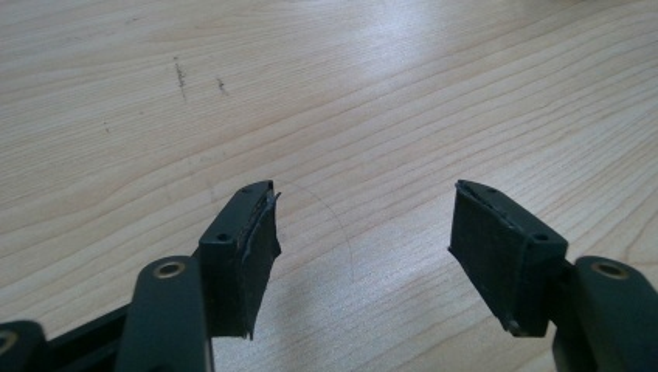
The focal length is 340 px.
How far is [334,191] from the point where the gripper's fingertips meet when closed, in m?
0.039

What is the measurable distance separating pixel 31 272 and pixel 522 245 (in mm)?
178

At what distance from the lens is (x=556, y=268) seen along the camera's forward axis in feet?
0.226

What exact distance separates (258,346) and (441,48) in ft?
0.610

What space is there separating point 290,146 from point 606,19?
213 millimetres

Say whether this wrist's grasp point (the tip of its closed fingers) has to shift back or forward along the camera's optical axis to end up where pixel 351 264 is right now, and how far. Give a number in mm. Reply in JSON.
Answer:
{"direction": "forward", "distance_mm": 20}

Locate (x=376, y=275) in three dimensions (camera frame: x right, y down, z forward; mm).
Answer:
(18, 35, 131)

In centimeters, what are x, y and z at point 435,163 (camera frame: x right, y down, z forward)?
(5.0, -1.1, 15.7)

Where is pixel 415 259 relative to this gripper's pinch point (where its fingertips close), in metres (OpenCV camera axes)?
(0.024, 0.022, 0.020)

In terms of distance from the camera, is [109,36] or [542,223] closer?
[542,223]

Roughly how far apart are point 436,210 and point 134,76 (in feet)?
0.613

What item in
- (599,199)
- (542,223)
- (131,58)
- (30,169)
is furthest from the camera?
(131,58)

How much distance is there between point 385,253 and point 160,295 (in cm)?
9.2

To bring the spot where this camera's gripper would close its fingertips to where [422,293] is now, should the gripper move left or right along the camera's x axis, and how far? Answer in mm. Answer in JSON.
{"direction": "right", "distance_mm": 26}

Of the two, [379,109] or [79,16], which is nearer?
[379,109]

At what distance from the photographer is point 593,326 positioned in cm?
5.5

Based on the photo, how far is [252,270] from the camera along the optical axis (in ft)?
0.258

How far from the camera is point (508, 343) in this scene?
0.381ft

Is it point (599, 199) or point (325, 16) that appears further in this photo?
point (325, 16)

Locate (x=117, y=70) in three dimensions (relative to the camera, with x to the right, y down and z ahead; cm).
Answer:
(-12.9, -7.0, 20.3)

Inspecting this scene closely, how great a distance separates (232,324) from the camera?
74 mm

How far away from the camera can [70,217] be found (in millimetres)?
151

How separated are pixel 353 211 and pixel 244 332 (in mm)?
80

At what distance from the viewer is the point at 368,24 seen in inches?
8.52

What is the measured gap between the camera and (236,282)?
0.234ft

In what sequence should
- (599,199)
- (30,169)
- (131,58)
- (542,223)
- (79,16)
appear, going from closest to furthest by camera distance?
(542,223), (599,199), (30,169), (131,58), (79,16)

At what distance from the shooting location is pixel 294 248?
0.138 meters
